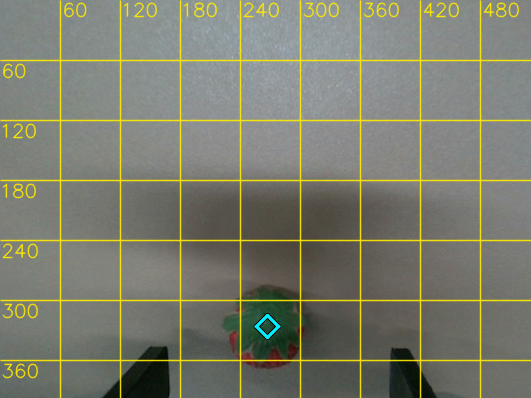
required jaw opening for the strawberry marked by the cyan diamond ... 3.0 cm.
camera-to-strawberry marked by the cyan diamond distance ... 14.3 cm.
